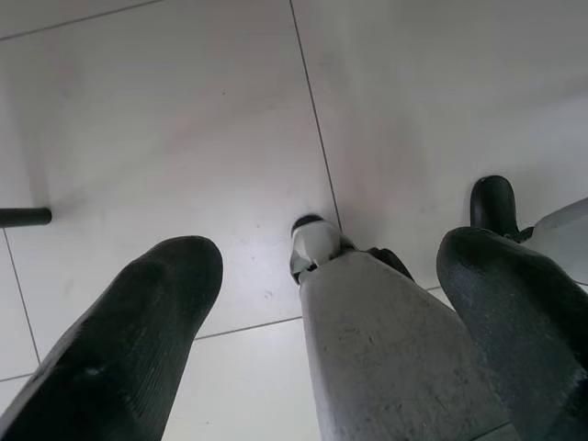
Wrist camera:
**Point (158, 367) closer than 3.1 centimetres to the lens? (yes/no)**
no

**Let me know the depth of point (17, 46).**
59.5 centimetres

**Point (319, 242) or point (342, 135): which one is farther away from the camera?**
point (342, 135)

**Let me know whether point (490, 295) is farther from the camera than 15 centimetres. (yes/no)**
no

**please estimate depth for point (388, 412)**
10.6 centimetres

**Estimate the camera's range to point (233, 87).**
58.9 centimetres

**Give me the direct distance from point (490, 295) to point (319, 242).**
25.6 centimetres

